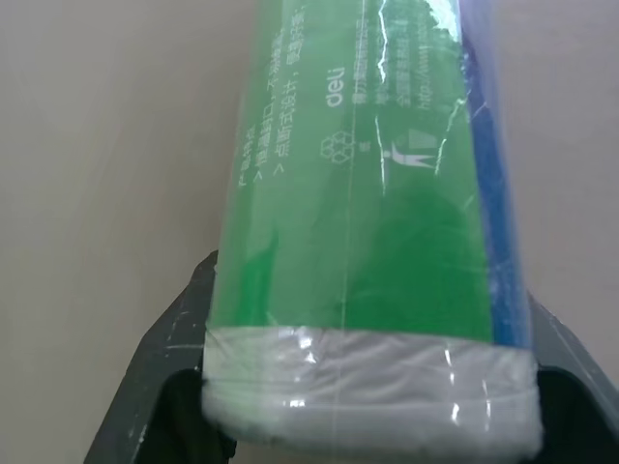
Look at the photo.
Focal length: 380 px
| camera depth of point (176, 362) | 0.060 metres |
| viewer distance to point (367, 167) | 0.058 metres |
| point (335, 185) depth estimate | 0.058 metres |
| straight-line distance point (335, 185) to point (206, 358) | 0.034 metres |
